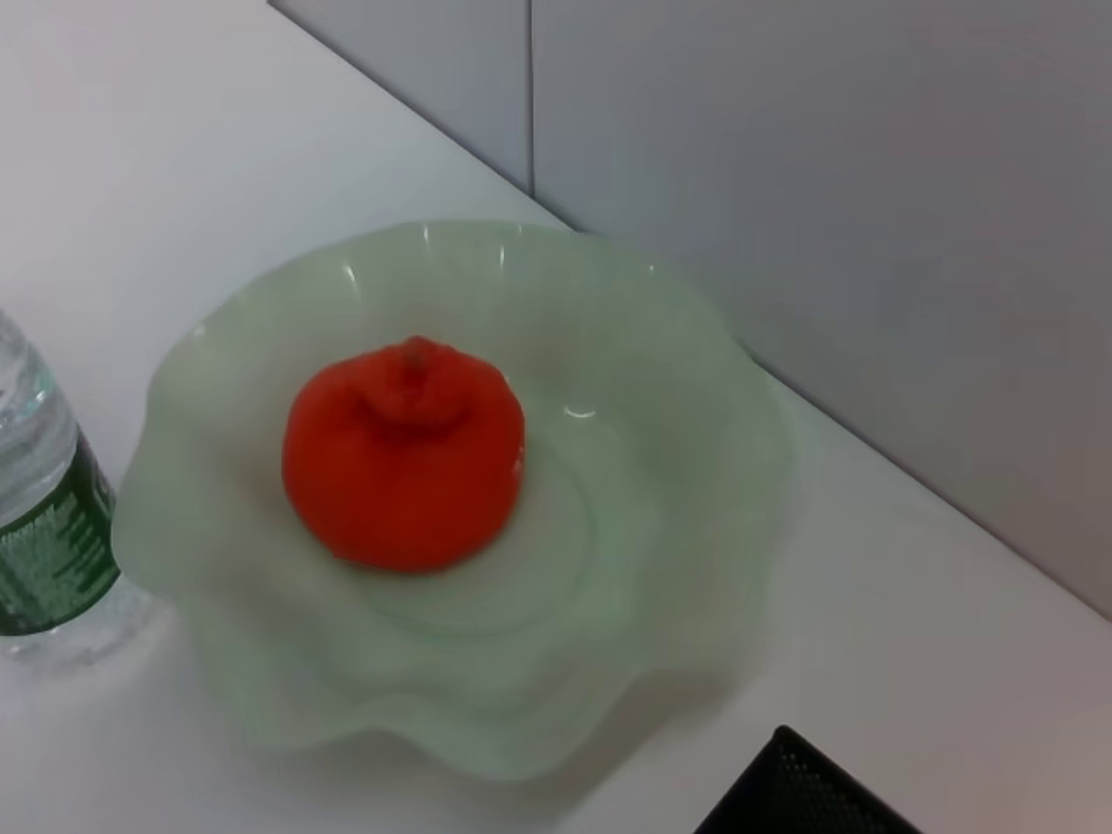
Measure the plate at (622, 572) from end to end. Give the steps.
True size ≈ 20.5 cm
Opposite edges: (138, 450), (768, 538)
Size in pixels = sqrt((768 - 138)^2 + (538 - 450)^2) = 636 px
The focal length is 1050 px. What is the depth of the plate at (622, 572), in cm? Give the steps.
Distance = focal length * true size / size in pixels = 1050 * 20.5 / 636 = 33.8 cm
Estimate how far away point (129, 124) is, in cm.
52.9
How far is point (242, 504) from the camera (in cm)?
35.7
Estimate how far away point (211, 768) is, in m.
0.328
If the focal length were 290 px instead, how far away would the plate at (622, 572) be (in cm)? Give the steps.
Distance = focal length * true size / size in pixels = 290 * 20.5 / 636 = 9.3 cm
